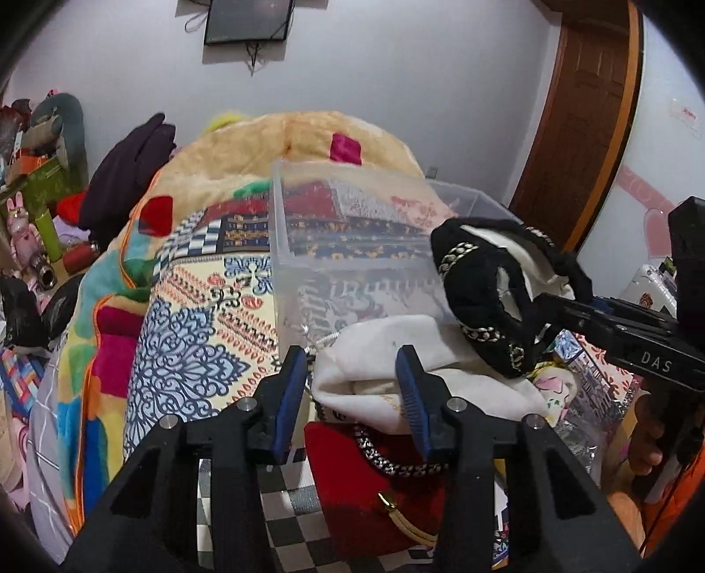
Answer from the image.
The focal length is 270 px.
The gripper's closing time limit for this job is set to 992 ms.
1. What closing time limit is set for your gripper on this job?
Your gripper's closing time limit is set to 992 ms.
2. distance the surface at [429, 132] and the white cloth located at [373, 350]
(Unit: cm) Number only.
174.5
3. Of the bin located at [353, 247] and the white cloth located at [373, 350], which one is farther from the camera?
bin
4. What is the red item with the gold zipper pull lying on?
A black-and-white checkered cloth
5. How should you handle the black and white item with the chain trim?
Grip its soft fabric gently and keep the chain from snagging.
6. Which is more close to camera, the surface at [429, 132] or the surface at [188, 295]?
surface at [188, 295]
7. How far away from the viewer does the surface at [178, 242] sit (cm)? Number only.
24.4
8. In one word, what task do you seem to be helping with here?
Tidying
